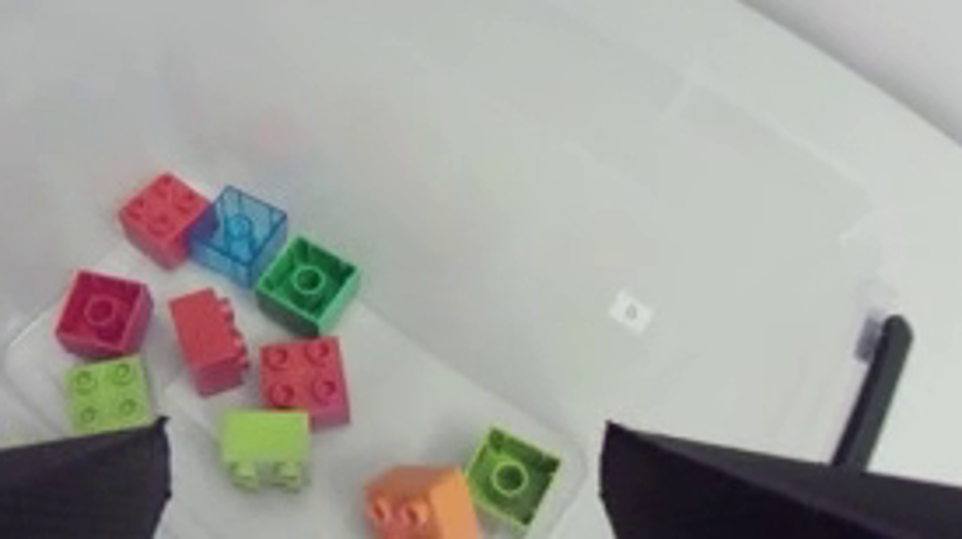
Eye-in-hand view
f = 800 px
Query: Which is the more distant of the green brick seen at (306, 285) and the orange brick seen at (421, 519)?
Result: the green brick
Query: Is the breadth of the green brick seen at (306, 285) smaller than 2 inches? Write 1 for yes and 0 for no.
Result: 1
